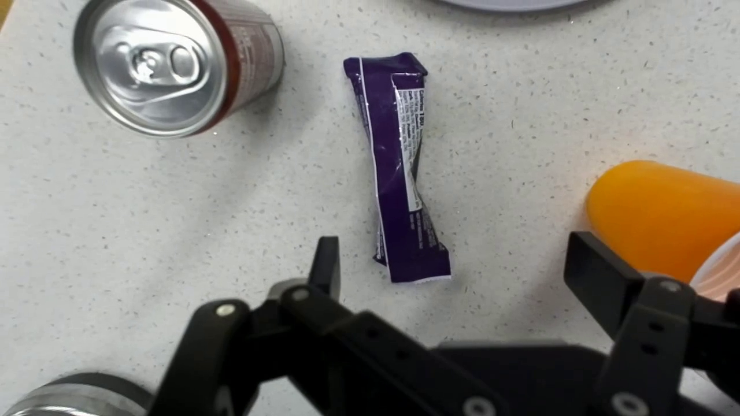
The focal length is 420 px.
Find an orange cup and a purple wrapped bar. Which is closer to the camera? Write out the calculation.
Orange cup: pixel (659, 214), depth ~ 20.7 cm
Purple wrapped bar: pixel (399, 167), depth ~ 23.9 cm
Compare the depths: 20.7 < 23.9
Closer: orange cup
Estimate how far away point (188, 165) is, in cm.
27.2
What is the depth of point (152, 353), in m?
0.330
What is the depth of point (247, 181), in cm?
27.7
